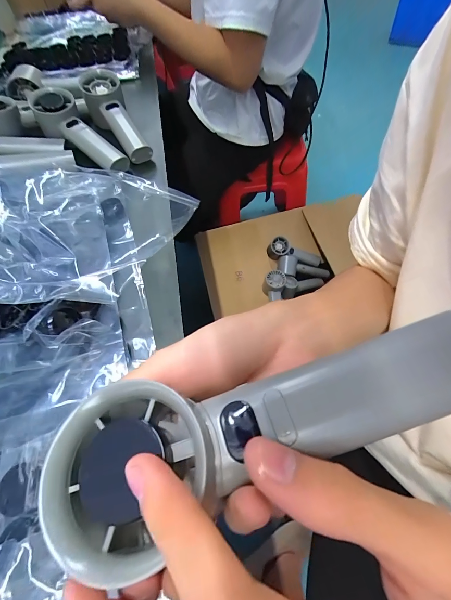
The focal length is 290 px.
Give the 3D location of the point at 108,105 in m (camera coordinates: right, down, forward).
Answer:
(-0.166, -0.276, 0.410)

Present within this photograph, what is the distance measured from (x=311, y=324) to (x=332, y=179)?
35.45 inches

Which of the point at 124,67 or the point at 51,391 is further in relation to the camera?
the point at 124,67

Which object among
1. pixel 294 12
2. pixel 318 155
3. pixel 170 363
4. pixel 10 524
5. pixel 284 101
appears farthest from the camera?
pixel 318 155

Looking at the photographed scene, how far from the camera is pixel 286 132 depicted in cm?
77.4

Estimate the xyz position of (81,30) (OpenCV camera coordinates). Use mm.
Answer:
(-351, -658, 708)

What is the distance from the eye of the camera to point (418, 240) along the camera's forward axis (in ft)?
0.776

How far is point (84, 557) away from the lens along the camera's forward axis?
86 mm

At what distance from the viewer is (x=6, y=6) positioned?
643 millimetres

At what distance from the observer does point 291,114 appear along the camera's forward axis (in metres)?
0.754

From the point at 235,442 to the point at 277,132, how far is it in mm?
826

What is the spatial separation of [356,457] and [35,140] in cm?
58.5

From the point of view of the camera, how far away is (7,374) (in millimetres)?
235

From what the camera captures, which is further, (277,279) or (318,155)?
(318,155)

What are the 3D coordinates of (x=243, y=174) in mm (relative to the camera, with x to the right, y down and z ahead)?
(52, -351, 810)

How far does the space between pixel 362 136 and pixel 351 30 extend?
11.03 inches

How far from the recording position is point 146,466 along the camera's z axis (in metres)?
0.085

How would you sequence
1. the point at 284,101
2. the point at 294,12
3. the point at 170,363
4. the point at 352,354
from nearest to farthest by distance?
the point at 352,354
the point at 170,363
the point at 294,12
the point at 284,101

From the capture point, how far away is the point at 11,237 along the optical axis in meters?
0.297

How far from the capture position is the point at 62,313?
248mm

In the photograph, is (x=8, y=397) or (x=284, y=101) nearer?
(x=8, y=397)

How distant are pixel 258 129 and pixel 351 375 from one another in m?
0.748

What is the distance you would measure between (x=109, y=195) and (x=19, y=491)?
0.986ft
